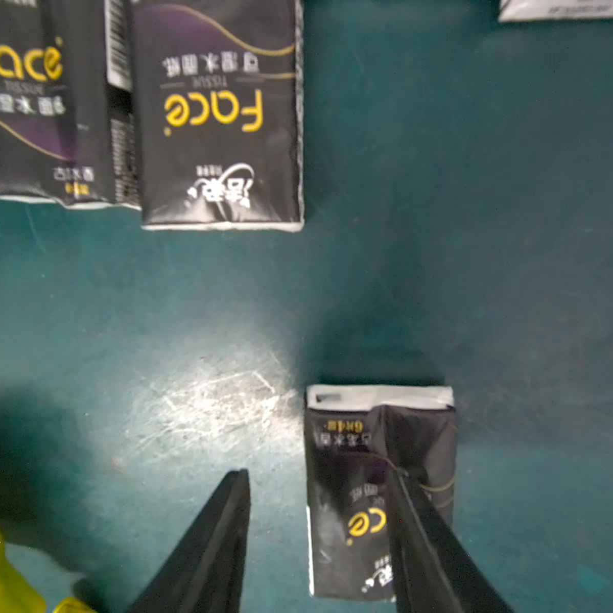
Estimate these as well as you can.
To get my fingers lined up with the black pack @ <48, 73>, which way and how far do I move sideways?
2.8in to the left
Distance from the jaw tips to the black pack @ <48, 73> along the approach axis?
1.9in
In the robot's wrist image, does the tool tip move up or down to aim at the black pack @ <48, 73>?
up
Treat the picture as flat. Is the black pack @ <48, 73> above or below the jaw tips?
above
